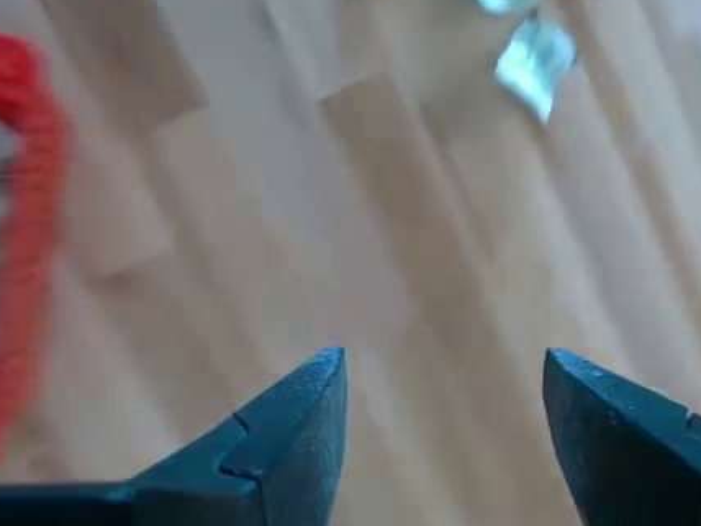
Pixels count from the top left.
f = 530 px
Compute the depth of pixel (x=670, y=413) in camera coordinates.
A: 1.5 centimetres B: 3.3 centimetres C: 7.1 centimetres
C: 7.1 centimetres
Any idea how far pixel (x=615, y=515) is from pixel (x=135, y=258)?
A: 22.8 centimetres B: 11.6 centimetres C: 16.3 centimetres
A: 22.8 centimetres
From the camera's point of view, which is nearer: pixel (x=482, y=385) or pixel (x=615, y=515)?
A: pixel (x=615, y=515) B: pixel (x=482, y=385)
A: pixel (x=615, y=515)
